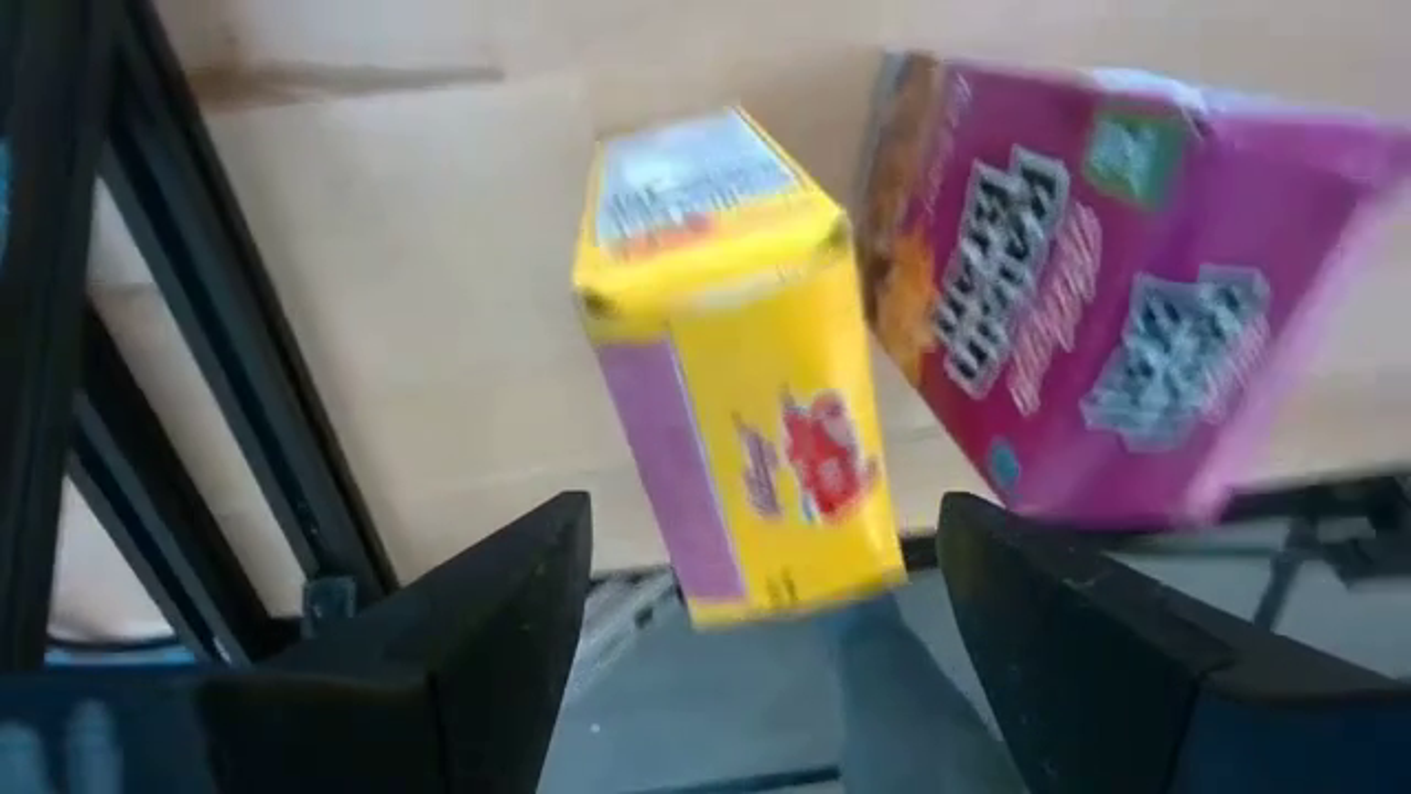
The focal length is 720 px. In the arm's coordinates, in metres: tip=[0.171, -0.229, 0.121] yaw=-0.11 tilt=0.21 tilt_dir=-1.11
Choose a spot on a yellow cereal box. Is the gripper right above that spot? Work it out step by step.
Yellow cereal box: at (739, 378)
Spot straight below the gripper: (763, 484)
Error right in the picture ~ -0.004 m
Error up in the picture ~ 0.020 m
Picture right, in the arm's axes = (cos(yaw), sin(yaw)) = (cos(-0.11), sin(-0.11)) = (0.994, -0.110)
Picture up, in the arm's axes = (-sin(yaw), cos(yaw)) = (0.110, 0.994)
Move = error right * picture right + error up * picture up = -0.004 * (0.994, -0.110) + 0.020 * (0.110, 0.994) = (-0.002, 0.020) m
New position = tip + move = (0.171, -0.229) + (-0.002, 0.020) = (0.169, -0.209) m
Length of the move = sqrt((-0.002)**2 + 0.020**2) = 0.02010 m
Lined up (within 0.02 m)? 0.02010 >= 0.02, so no
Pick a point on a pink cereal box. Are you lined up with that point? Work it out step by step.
Pink cereal box: at (1103, 287)
Spot straight below the gripper: (763, 484)
Error right in the picture ~ 0.055 m
Error up in the picture ~ 0.030 m
Picture right, in the arm's axes = (cos(yaw), sin(yaw)) = (cos(-0.11), sin(-0.11)) = (0.994, -0.110)
Picture up, in the arm's axes = (-sin(yaw), cos(yaw)) = (0.110, 0.994)
Move = error right * picture right + error up * picture up = 0.055 * (0.994, -0.110) + 0.030 * (0.110, 0.994) = (0.058, 0.024) m
New position = tip + move = (0.171, -0.229) + (0.058, 0.024) = (0.229, -0.205) m
Length of the move = sqrt(0.058**2 + 0.024**2) = 0.063 m
Lined up (within 0.02 m)? 0.063 >= 0.02, so no
